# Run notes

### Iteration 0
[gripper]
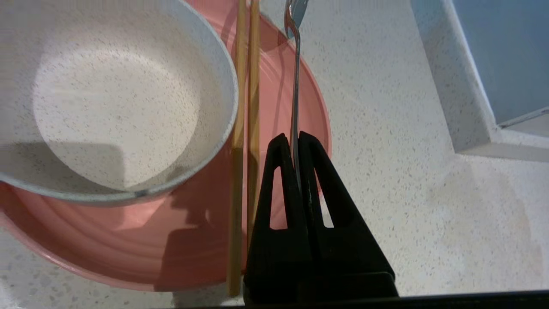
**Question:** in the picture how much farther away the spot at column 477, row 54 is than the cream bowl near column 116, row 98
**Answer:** 160 mm

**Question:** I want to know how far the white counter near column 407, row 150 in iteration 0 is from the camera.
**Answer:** 285 mm


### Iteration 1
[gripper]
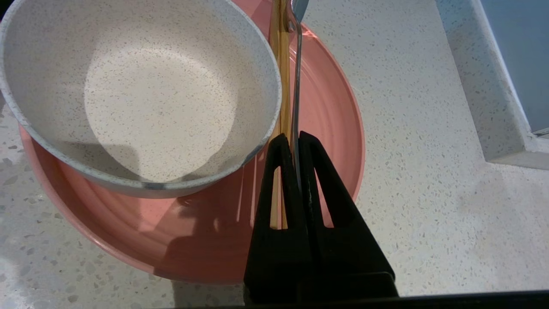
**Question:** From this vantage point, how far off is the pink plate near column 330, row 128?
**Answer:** 210 mm

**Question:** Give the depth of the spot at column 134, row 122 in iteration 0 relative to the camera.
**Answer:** 163 mm

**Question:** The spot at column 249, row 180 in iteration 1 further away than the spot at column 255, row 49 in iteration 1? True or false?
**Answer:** true

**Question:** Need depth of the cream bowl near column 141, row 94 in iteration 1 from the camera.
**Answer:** 163 mm

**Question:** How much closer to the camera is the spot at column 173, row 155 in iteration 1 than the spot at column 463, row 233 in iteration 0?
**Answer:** 128 mm

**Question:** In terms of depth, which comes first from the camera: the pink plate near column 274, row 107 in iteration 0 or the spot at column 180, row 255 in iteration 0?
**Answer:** the spot at column 180, row 255 in iteration 0

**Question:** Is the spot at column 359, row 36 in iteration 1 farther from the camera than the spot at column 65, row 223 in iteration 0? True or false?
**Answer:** true

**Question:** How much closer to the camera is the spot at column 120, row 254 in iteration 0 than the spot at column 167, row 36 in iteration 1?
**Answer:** 29 mm

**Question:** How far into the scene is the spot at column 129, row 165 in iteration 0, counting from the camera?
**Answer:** 156 mm

